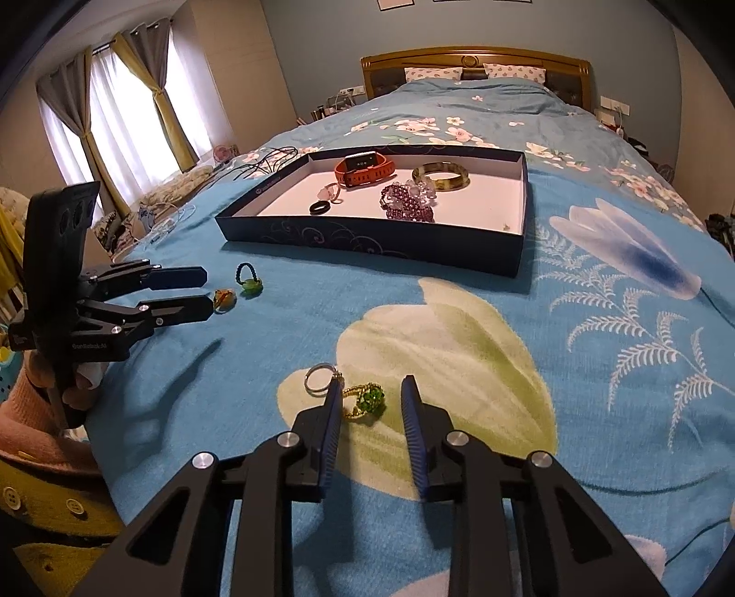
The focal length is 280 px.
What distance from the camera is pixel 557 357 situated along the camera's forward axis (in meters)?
0.120

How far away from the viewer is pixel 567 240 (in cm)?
17.6

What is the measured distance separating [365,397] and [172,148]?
2811 mm

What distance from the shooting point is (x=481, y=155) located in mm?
262

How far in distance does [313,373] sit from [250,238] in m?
0.184

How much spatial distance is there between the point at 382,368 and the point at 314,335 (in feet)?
0.159

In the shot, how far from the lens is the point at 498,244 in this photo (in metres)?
0.150

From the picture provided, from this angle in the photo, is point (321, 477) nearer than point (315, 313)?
Yes

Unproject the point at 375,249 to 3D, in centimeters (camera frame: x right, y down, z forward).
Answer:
(0.5, -5.0, 20.1)

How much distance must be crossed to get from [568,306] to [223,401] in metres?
0.213

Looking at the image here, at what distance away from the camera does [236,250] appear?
10.40 inches

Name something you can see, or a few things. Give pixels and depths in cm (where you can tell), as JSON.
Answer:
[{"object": "silver ring", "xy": [319, 378]}, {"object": "blue flowered blanket", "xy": [596, 322], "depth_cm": 12.5}]

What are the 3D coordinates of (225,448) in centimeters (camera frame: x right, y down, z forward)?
(-7.6, 6.9, 12.5)

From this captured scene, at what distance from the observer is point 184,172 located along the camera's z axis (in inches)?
74.45

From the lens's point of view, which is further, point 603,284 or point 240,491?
point 603,284

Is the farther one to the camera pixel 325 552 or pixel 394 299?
pixel 394 299

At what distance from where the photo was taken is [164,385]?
0.162 meters

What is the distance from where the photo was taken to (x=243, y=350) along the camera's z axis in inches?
6.66
